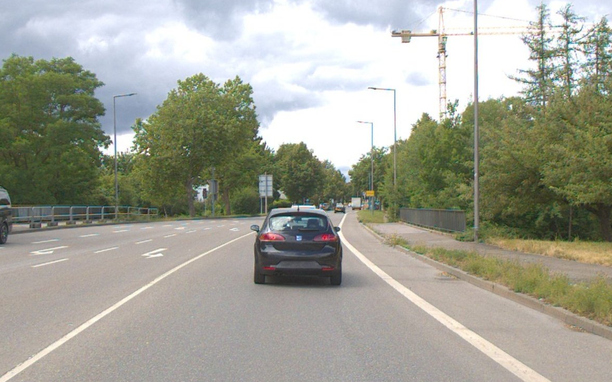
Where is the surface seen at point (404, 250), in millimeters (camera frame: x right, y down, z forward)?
(3199, 1849, 27563)

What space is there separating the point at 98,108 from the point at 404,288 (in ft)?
165

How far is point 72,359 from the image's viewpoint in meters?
7.92

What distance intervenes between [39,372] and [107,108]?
56530 millimetres

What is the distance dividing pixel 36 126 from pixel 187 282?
46.9m

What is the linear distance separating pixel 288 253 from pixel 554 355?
7443 mm

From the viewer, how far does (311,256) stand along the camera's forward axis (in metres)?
15.4

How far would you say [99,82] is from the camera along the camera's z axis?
63160 millimetres

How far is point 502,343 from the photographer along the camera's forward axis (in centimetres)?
942

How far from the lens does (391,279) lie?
56.3ft

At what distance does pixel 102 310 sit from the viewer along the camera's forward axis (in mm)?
11614

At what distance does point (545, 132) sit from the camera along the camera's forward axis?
99.4 ft

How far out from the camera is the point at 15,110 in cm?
6014

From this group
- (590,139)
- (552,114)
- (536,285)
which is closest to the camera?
(536,285)

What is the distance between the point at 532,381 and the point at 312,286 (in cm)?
830

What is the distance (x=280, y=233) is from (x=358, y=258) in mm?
8326

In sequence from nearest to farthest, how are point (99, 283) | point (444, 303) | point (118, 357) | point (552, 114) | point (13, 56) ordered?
point (118, 357) → point (444, 303) → point (99, 283) → point (552, 114) → point (13, 56)

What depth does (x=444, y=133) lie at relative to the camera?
61541 millimetres

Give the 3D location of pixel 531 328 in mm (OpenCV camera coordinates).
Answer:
(2778, 1626, 10508)

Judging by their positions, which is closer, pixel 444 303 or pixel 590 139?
pixel 444 303

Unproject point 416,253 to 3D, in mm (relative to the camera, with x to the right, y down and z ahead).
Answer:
(3392, 1832, 26083)

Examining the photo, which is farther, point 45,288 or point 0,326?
point 45,288

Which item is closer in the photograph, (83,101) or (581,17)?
(83,101)
